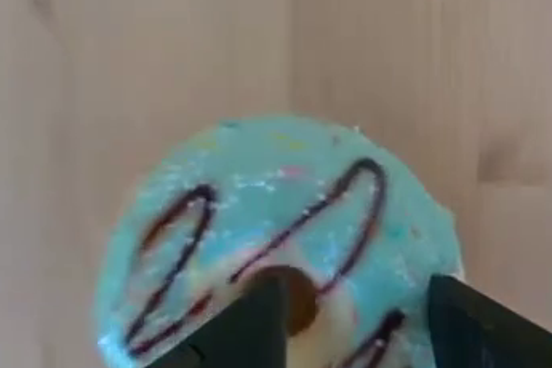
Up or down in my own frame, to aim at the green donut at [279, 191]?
up
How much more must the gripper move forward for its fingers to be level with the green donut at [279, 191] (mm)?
approximately 7mm
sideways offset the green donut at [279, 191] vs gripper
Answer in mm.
18mm left
